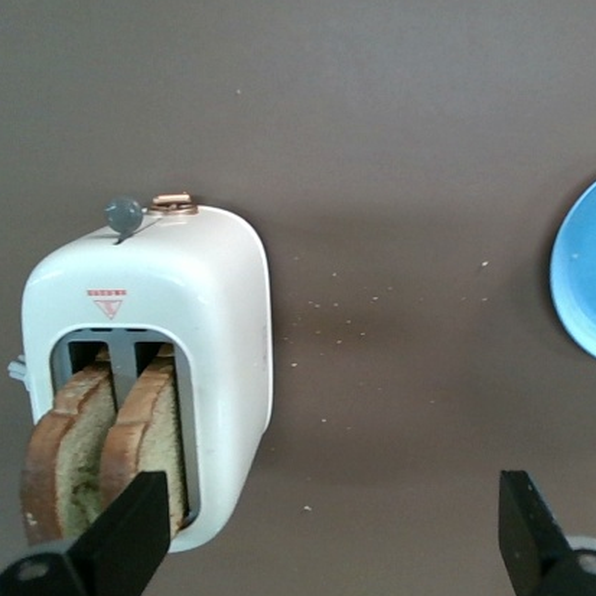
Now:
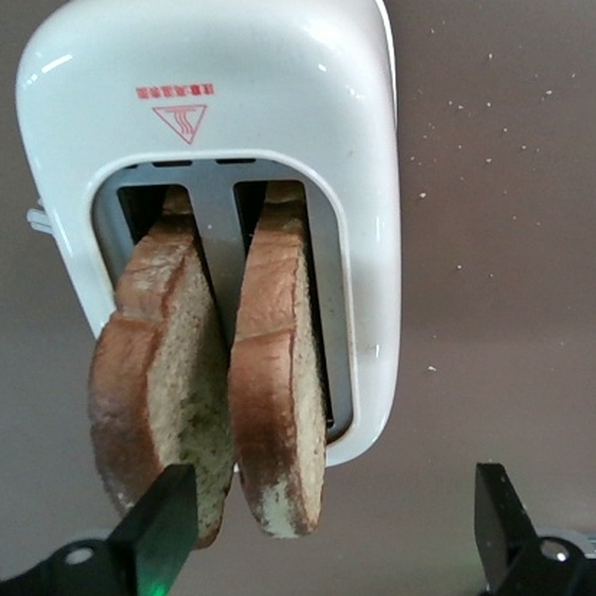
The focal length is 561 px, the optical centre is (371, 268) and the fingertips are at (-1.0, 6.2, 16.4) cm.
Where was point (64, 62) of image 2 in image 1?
[52, 276]
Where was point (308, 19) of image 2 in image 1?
[179, 260]
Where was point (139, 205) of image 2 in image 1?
[81, 354]
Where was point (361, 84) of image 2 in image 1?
[206, 292]
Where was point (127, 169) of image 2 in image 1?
[75, 331]
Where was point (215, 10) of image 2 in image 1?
[132, 254]
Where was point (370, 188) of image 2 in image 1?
[209, 347]
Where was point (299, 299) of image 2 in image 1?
[160, 409]
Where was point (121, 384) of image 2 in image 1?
[44, 443]
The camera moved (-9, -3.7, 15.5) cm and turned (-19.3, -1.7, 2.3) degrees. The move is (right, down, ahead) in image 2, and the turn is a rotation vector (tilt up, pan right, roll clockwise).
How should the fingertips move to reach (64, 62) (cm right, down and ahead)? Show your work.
Same point in image 1: (52, 276)
Lens distortion: small, but the parallax is too slight for a reliable depth
Depth ~ 16.8 cm
Right of the camera = (x - centre x) * depth / focal length = (64 - 371) * 16.8 / 561 = -9.2 cm
Down from the camera = (y - centre y) * depth / focal length = (62 - 268) * 16.8 / 561 = -6.2 cm
Offset = (right, down, depth) - fingertips = (-9.2, -6.2, 16.8) - (-1.0, 6.2, 16.4) = (-8.2, -12.4, 0.4) cm
Between the fingers? no
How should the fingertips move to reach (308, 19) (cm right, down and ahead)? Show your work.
Same point in image 1: (179, 260)
Lens distortion: small
With the camera's turn undone = (179, 260) rotated by (19.3, 1.7, -2.3) degrees = (182, 72)
Parallax in x = 182 - 308 = -126 px
Pixels from centre = 182 - 371 = -189 px
Depth = (focal length * move right - pixels from centre * move ahead) / parallax = (561 * (-9) - (-189) * 15.5) / (-126) = (-5049 - (-2929.5)) / (-126) = -2119.5 / (-126) = 16.8 cm
Right of the camera = (x - centre x) * depth / focal length = (308 - 371) * 16.8 / 561 = -1.9 cm
Down from the camera = (y - centre y) * depth / focal length = (19 - 268) * 16.8 / 561 = -7.5 cm
Offset = (right, down, depth) - fingertips = (-1.9, -7.5, 16.8) - (-1.0, 6.2, 16.4) = (-0.9, -13.7, 0.4) cm
Between the fingers? no
